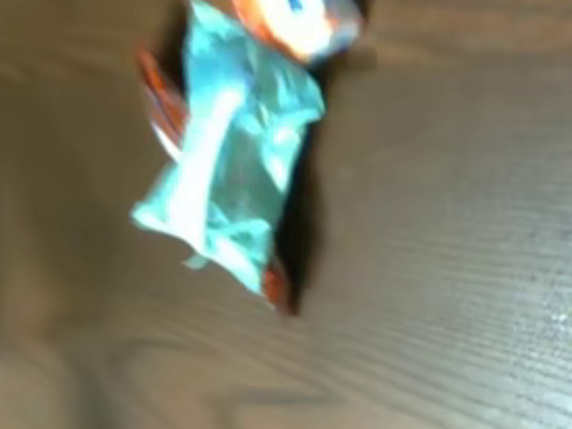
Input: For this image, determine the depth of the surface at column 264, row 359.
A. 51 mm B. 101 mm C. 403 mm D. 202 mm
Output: C.
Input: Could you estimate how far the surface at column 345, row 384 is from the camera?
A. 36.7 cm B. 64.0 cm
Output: A.
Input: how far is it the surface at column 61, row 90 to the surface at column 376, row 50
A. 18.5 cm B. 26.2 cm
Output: B.
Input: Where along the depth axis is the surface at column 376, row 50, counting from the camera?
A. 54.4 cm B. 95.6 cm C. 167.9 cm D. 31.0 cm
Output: D.
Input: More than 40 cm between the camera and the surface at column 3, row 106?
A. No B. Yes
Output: B.
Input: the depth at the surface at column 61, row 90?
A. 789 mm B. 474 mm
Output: B.
